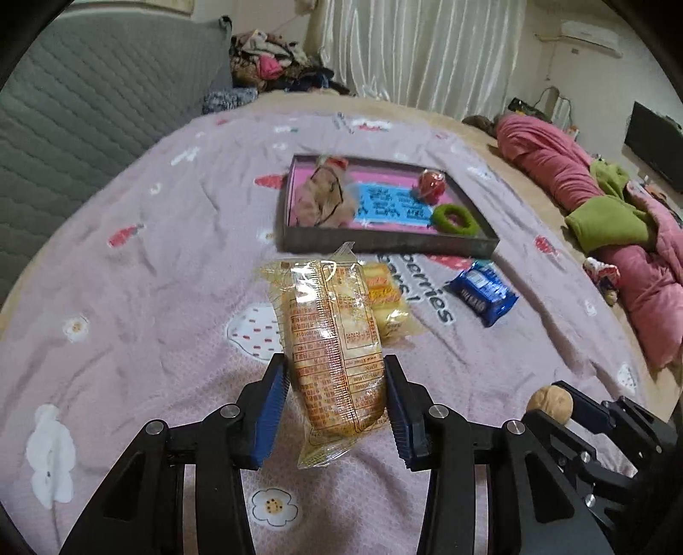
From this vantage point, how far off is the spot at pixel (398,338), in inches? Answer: 9.1 inches
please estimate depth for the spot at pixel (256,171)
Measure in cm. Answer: 42.8 centimetres
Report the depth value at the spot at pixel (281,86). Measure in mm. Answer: 1345 millimetres
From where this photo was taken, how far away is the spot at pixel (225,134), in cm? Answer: 55.1 centimetres
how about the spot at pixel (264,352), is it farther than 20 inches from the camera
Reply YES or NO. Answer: NO
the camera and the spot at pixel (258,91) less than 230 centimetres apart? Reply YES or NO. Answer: YES
